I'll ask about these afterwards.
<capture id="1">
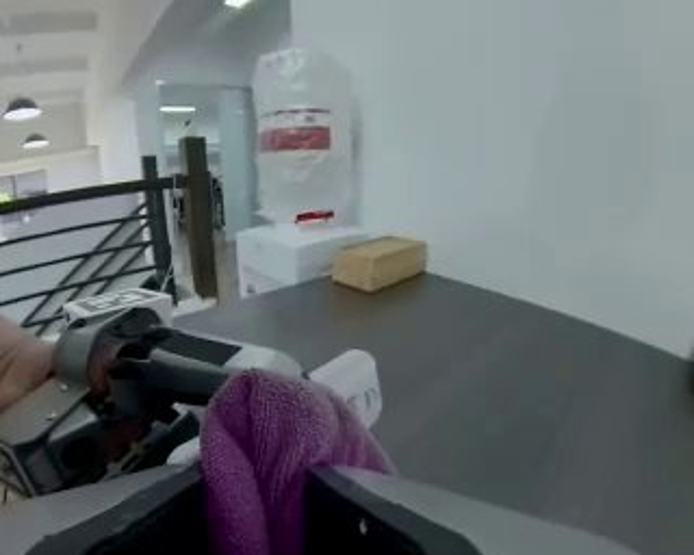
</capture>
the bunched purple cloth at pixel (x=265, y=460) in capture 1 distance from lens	92 millimetres
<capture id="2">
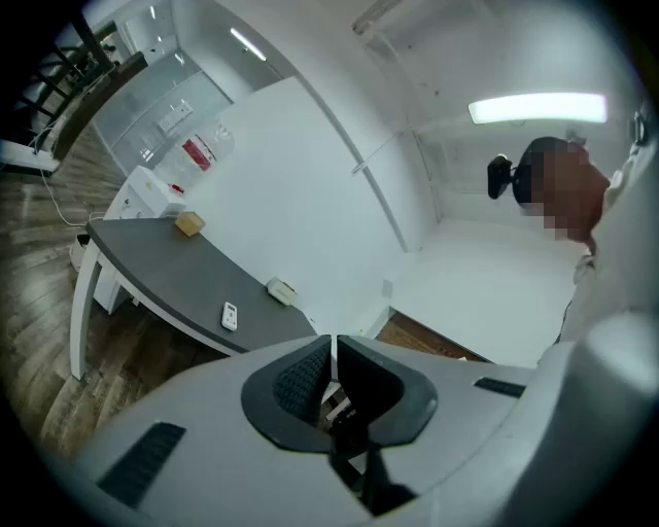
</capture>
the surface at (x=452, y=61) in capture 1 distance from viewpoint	704 millimetres
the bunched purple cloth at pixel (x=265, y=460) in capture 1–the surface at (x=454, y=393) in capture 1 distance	362 millimetres
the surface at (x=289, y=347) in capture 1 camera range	481 millimetres
